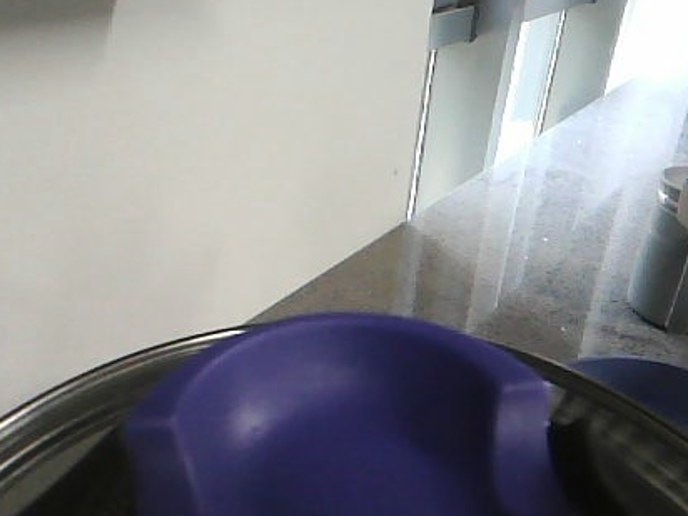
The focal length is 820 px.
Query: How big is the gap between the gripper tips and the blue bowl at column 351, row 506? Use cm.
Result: about 1.7 cm
